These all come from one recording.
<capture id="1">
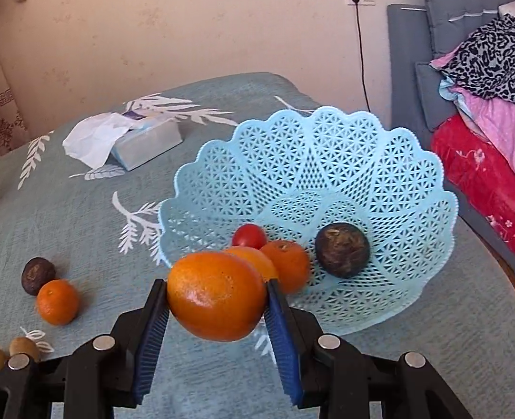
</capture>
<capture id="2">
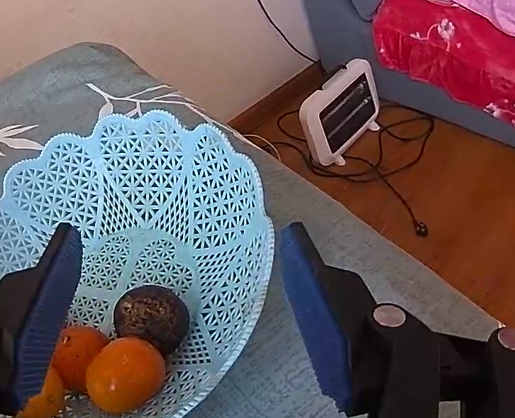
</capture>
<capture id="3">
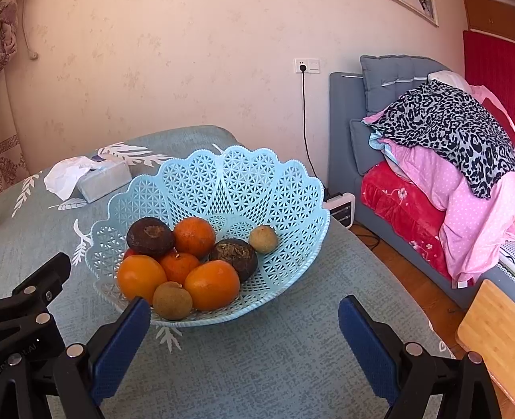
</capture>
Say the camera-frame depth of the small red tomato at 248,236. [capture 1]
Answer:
about 21.9 cm
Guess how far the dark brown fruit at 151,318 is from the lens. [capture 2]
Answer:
about 22.0 cm
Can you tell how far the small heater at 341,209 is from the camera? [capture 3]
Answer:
about 132.3 cm
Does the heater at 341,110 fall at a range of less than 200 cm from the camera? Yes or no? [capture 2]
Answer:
yes
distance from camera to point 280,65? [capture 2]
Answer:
about 155.5 cm
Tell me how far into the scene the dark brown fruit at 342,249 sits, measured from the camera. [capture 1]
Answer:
about 19.4 cm
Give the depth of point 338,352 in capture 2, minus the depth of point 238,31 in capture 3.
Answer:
-90.6 cm
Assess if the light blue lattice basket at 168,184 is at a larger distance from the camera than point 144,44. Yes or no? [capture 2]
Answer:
no
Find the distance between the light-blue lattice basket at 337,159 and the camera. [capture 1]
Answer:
about 27.0 cm
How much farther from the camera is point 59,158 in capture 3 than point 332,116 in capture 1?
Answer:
61.3 cm
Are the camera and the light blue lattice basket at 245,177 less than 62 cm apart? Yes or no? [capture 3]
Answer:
yes
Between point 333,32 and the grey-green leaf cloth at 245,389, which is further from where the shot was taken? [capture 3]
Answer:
point 333,32
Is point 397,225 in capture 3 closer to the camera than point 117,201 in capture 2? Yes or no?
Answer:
no
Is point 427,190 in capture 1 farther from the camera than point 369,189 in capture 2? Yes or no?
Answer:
no
